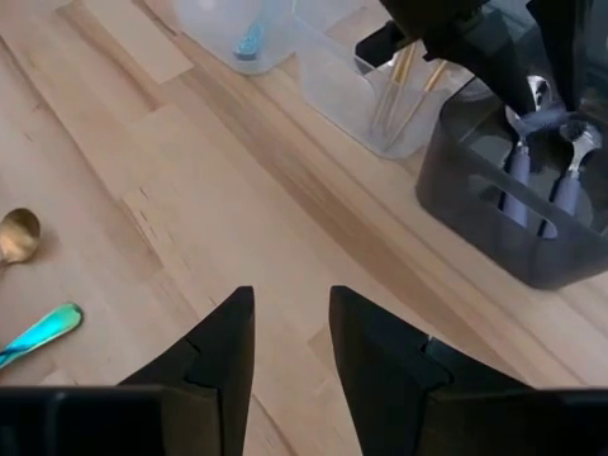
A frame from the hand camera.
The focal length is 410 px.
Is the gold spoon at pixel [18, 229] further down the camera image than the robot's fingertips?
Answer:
No.
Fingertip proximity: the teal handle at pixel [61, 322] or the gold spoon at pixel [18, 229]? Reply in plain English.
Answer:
Of the teal handle at pixel [61, 322] and the gold spoon at pixel [18, 229], the fingers are closer to the teal handle.
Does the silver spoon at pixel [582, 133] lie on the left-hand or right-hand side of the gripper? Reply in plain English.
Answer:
Horizontally, the silver spoon at pixel [582, 133] is offset from the gripper to the right.
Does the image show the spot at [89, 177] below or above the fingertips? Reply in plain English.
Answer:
The spot at [89, 177] appears above the fingertips in the image.
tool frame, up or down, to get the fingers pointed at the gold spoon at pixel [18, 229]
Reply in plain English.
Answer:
To aim directly at the gold spoon at pixel [18, 229], the end effector must shift, in its own frame, down.
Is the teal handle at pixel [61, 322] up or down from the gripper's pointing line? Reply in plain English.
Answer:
In the gripper's frame, the vertical direction toward the teal handle at pixel [61, 322] is down.
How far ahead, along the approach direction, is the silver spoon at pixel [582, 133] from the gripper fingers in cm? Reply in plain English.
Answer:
Along the gripper's pointing direction, the silver spoon at pixel [582, 133] lies ahead of the fingertips by 24 cm.
